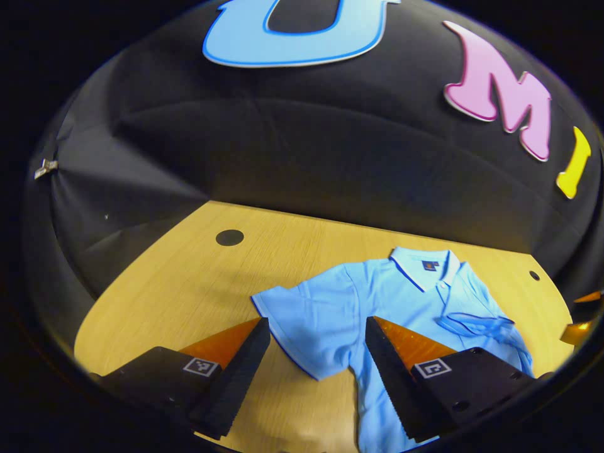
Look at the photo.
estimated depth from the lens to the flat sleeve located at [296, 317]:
0.220 m
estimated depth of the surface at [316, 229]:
0.399 m
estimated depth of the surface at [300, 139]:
0.301 m
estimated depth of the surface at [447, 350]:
0.069 m
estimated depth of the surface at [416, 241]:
0.395 m
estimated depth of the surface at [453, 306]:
0.226 m
